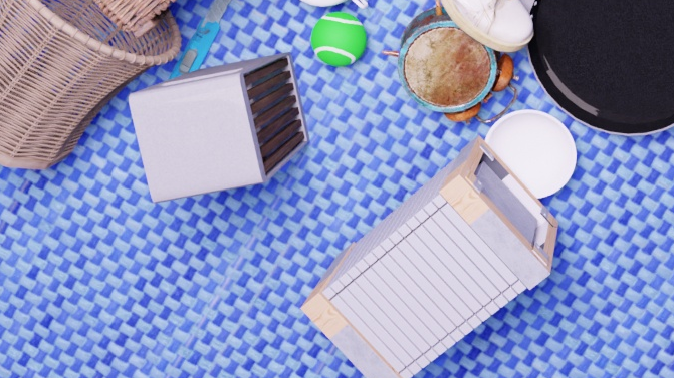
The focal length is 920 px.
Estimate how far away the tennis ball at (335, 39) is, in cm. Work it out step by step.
Edges: (310, 39), (366, 39)
Actual size: about 6.7 cm
Apparent size = 366 - 310 = 56 px
Depth = focal length * actual size / apparent size = 920 * 6.7 / 56 = 110.1 cm
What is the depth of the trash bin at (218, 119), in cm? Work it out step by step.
Edges: (138, 145), (302, 112)
Actual size: about 18.7 cm
Apparent size = sqrt((302 - 138)^2 + (145 - 112)^2) = 167 px
Depth = focal length * actual size / apparent size = 920 * 18.7 / 167 = 103.0 cm
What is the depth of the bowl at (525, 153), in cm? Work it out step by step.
Edges: (504, 115), (568, 182)
Actual size: about 11.2 cm
Apparent size = sqrt((568 - 504)^2 + (182 - 115)^2) = 93 px
Depth = focal length * actual size / apparent size = 920 * 11.2 / 93 = 110.8 cm
